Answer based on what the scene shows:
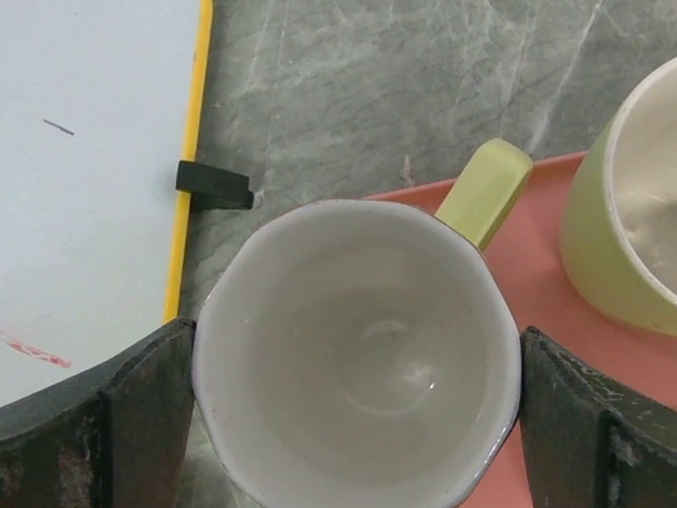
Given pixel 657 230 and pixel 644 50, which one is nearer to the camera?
pixel 657 230

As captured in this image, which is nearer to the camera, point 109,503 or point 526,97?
point 109,503

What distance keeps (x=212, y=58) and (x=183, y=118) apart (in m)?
0.053

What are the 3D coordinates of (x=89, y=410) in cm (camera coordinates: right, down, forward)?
(-4.0, 2.5, 9.1)

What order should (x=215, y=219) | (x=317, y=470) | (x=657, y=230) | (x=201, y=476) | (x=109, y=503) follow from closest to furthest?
(x=109, y=503), (x=317, y=470), (x=657, y=230), (x=201, y=476), (x=215, y=219)

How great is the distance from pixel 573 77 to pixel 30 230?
0.790 ft

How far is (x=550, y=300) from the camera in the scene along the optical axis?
9.33 inches

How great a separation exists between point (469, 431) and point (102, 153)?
0.593ft

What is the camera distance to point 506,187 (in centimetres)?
15.1

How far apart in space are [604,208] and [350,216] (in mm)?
69

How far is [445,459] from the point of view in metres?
0.130

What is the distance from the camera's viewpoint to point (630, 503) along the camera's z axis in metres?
0.075

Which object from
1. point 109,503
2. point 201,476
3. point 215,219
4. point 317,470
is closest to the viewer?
point 109,503

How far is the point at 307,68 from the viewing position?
282mm

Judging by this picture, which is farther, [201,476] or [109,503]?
[201,476]

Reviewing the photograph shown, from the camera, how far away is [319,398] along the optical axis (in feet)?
0.506

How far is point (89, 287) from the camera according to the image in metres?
0.223

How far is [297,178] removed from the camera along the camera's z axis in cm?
27.2

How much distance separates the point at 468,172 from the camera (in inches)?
6.06

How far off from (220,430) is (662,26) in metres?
0.267

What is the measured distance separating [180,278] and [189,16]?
121 mm

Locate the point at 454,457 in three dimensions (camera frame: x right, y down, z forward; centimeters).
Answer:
(2.8, 4.8, 12.9)

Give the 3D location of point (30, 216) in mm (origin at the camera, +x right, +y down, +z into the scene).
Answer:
(-111, -13, 210)
